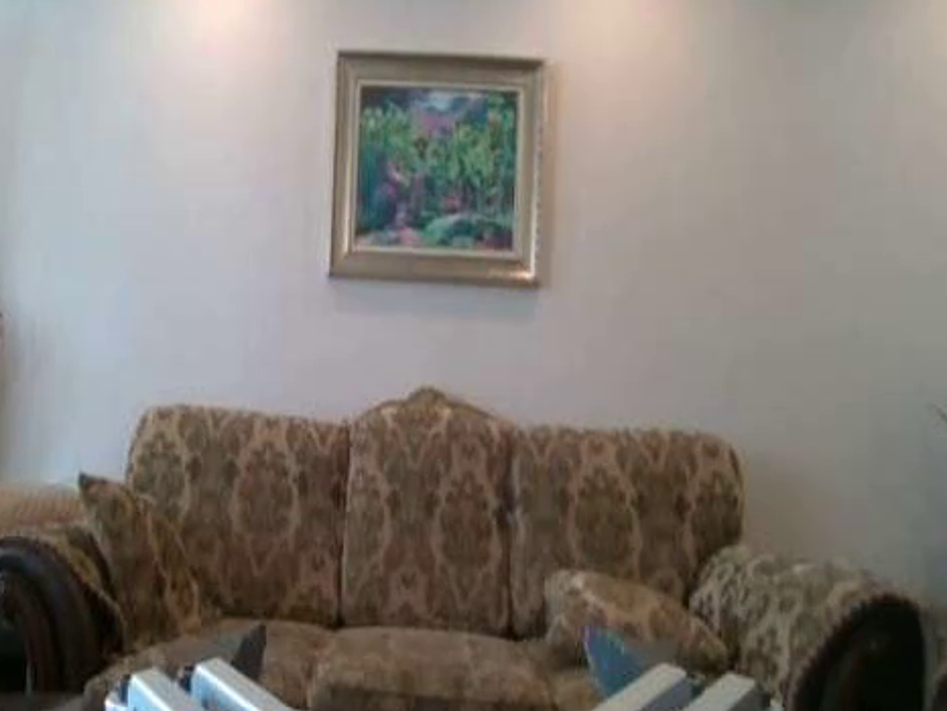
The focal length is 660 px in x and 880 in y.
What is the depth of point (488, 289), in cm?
248.1
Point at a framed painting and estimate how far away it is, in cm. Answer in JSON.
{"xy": [439, 167], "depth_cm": 249.2}
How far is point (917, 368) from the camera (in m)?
2.38
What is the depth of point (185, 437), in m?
2.21
